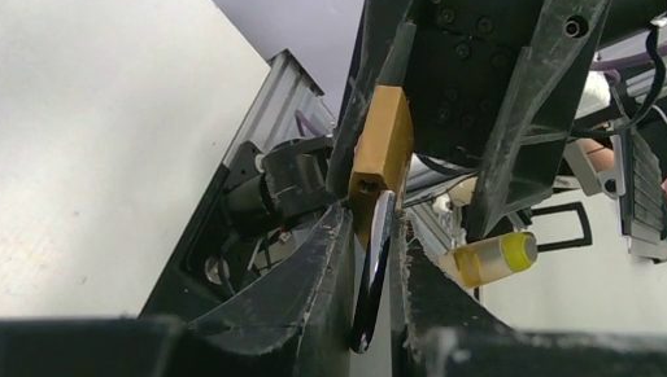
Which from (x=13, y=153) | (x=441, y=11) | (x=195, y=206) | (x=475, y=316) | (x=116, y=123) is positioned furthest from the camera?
(x=195, y=206)

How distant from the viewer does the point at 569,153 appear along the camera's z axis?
0.874 m

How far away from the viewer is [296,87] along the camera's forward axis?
828 mm

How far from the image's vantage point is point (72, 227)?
0.488 m

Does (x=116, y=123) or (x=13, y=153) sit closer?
(x=13, y=153)

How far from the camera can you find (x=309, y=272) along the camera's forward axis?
0.328ft

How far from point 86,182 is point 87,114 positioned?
6.8 cm

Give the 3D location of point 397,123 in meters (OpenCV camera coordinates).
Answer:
(0.017, -0.017, 0.146)

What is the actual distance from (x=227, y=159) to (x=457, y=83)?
485mm

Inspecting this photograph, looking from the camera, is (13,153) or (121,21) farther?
(121,21)

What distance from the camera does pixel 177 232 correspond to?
0.571 metres

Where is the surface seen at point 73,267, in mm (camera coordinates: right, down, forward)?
(-207, 63, 477)

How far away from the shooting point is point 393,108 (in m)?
0.143

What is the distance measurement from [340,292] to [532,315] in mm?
2822

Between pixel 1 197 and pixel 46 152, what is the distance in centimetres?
5.6

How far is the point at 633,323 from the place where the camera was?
2301 millimetres

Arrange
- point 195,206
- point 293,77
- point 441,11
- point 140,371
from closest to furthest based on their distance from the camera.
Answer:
point 140,371
point 441,11
point 195,206
point 293,77

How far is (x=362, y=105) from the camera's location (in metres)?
0.165

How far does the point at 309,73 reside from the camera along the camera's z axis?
0.860 meters

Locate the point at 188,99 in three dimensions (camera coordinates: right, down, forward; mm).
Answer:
(-161, -102, 648)

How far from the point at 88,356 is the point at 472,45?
191mm

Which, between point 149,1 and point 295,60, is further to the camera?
point 295,60

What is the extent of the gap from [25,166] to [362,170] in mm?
426
